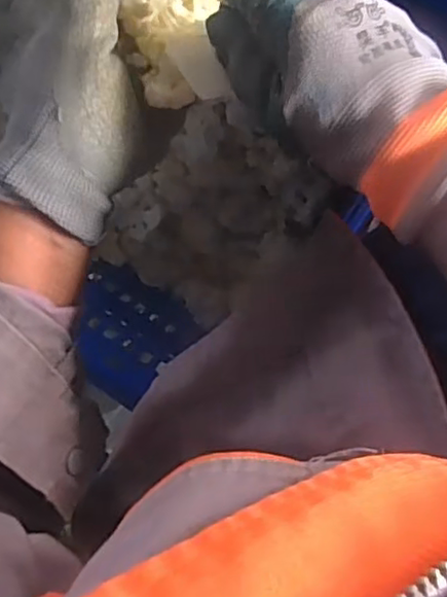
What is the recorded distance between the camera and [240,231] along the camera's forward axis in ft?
1.919

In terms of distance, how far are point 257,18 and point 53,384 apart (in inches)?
7.83

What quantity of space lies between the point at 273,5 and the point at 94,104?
9.3 centimetres

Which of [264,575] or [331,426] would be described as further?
[331,426]

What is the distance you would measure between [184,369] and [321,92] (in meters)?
0.199

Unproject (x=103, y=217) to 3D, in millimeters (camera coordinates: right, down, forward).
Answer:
(-61, -42, 328)

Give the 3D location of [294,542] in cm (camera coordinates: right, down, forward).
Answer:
(1.7, 5.7, 15.8)

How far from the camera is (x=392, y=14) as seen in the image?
277 millimetres

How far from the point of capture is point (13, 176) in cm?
29.6

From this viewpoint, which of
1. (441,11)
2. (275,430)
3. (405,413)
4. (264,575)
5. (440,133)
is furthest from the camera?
(441,11)

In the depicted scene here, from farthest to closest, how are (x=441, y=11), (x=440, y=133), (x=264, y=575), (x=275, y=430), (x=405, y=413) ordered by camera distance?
(x=441, y=11) > (x=275, y=430) > (x=405, y=413) > (x=440, y=133) > (x=264, y=575)

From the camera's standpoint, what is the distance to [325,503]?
6.73 inches

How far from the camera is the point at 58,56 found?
28.7 cm

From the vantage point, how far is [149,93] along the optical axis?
1.039 ft

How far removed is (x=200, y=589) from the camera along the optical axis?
147 millimetres

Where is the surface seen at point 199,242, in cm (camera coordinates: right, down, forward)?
(-2.2, -5.2, 58.9)

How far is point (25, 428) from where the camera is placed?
12.33 inches

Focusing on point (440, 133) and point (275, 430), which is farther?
point (275, 430)

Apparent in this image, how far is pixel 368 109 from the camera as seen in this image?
264 mm

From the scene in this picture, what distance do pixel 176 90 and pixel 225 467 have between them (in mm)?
197

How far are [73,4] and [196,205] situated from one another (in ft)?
0.975

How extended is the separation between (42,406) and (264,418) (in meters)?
0.109

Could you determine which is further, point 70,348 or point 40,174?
point 70,348
